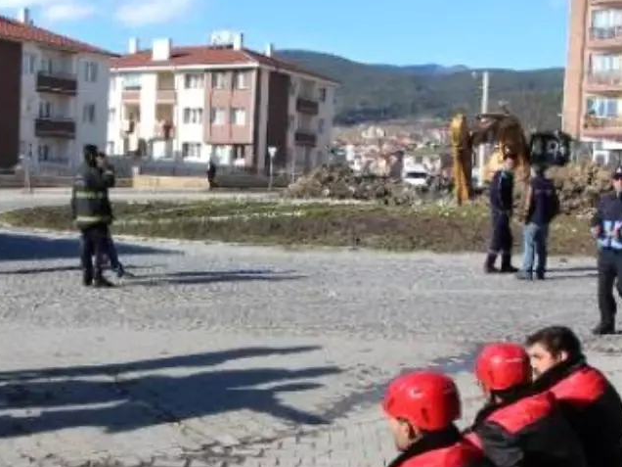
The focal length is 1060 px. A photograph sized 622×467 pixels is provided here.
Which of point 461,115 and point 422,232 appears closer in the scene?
point 422,232

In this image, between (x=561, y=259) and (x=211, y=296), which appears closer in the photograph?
(x=211, y=296)

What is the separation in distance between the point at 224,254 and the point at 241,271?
269 cm

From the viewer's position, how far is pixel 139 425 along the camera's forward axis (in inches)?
263

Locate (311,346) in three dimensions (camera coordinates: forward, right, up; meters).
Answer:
(9.57, 0.00, -1.02)

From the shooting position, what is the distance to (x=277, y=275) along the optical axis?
15.2 meters

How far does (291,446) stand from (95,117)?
68289mm

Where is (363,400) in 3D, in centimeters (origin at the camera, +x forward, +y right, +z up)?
(762, 37, -120)

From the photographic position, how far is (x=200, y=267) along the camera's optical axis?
15.8m

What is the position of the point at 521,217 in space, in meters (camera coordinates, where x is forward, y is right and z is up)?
(15.88, 3.13, 0.23)

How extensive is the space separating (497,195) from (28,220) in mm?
12749

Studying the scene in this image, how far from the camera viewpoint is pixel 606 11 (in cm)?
6824

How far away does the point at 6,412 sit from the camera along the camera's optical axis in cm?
680

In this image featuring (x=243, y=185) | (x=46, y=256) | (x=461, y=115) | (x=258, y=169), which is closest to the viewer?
(x=46, y=256)

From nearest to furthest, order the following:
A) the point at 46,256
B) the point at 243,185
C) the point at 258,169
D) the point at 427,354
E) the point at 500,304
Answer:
the point at 427,354 < the point at 500,304 < the point at 46,256 < the point at 243,185 < the point at 258,169

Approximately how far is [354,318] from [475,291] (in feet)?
10.2

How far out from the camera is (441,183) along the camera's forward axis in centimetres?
3862

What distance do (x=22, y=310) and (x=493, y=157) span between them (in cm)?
1737

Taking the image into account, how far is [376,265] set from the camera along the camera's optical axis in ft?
55.2

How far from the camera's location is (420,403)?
134 inches

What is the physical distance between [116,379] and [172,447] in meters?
1.82

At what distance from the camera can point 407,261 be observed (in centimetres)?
1752
